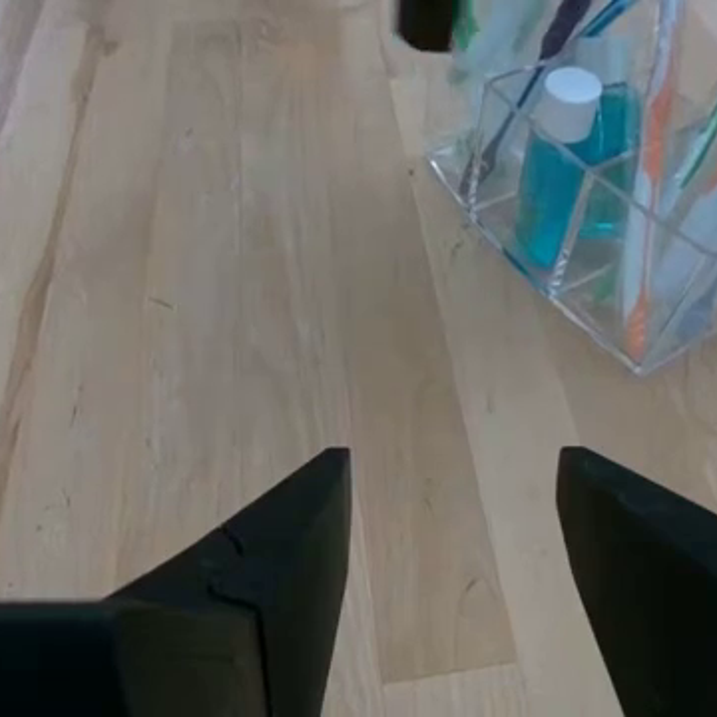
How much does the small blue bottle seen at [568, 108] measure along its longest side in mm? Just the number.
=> 90
